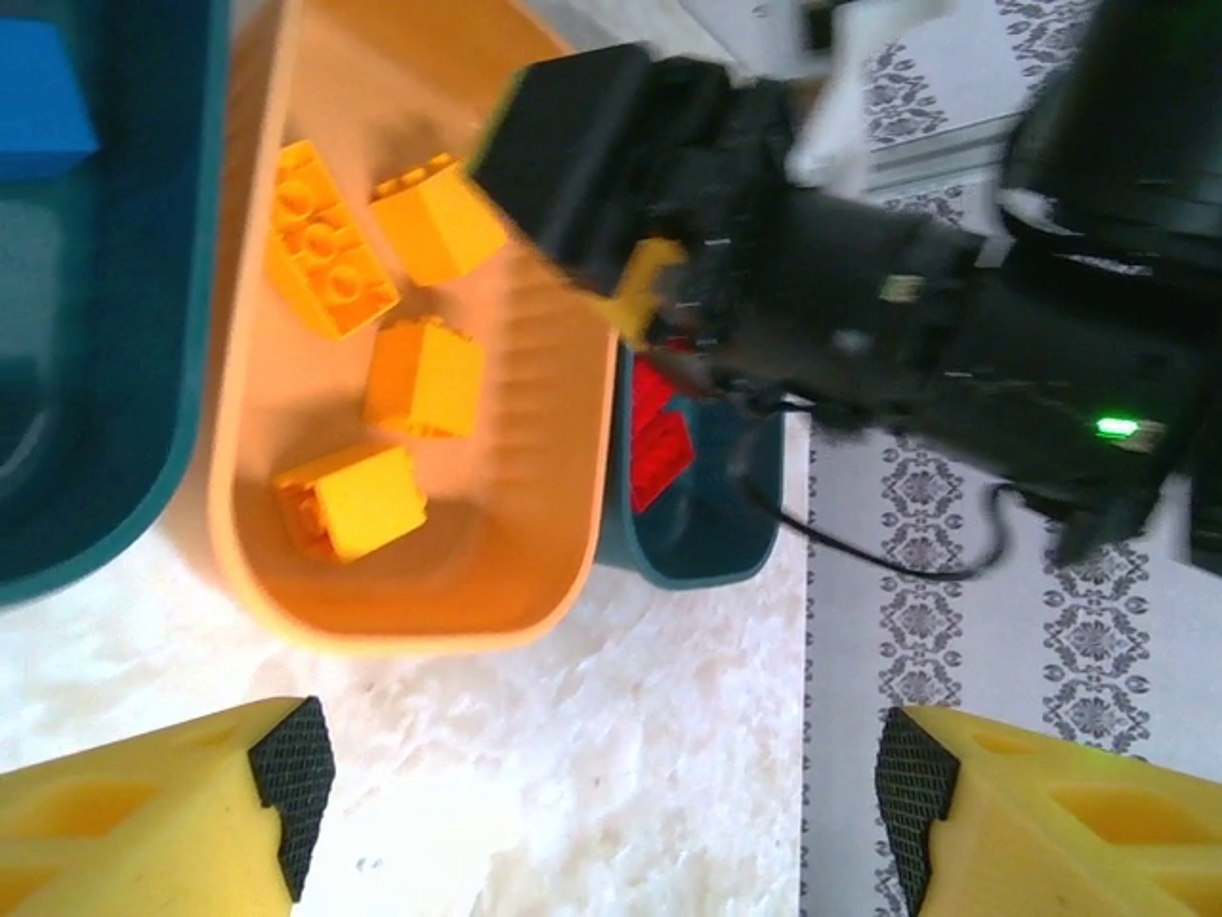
Query: Judging by the image, how wide do you think the yellow lego seen at (350,501) is?
A) 3.3 cm
B) 4.7 cm
Result: B
Query: Of the yellow lego seen at (350,501) and the blue lego seen at (48,134), which has the smaller depth?
A) the yellow lego
B) the blue lego
Result: B
